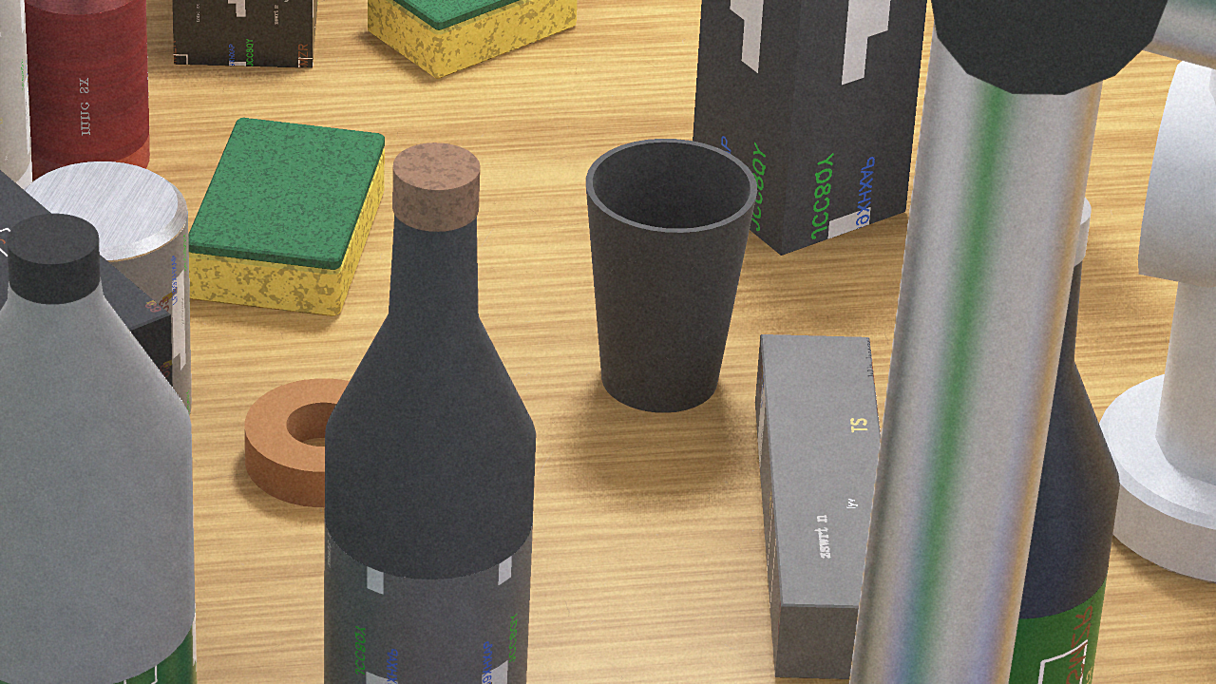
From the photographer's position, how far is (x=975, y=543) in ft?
4.058

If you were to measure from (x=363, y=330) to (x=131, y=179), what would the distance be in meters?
0.155

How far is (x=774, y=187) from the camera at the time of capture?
1892 mm

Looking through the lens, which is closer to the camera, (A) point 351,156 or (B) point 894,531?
(B) point 894,531

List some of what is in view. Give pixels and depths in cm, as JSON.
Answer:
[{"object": "sponge", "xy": [286, 217], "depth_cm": 185.7}, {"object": "bottle", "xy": [429, 464], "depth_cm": 143.5}]

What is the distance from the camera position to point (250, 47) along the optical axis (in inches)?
79.39

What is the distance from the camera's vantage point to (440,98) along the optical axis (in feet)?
6.586

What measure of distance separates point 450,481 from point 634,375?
361mm

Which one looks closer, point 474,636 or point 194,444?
point 474,636

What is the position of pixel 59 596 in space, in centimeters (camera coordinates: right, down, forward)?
(-18.4, 8.5, 136.9)

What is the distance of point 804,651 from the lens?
164.7 centimetres

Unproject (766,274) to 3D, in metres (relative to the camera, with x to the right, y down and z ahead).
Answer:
(0.073, -0.031, 1.894)

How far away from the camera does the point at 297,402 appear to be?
1764 millimetres

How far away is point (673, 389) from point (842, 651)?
0.190 meters

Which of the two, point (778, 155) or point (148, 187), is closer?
point (148, 187)

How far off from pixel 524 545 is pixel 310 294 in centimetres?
39.0

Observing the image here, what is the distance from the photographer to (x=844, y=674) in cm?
165.5

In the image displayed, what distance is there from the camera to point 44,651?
4.537 ft
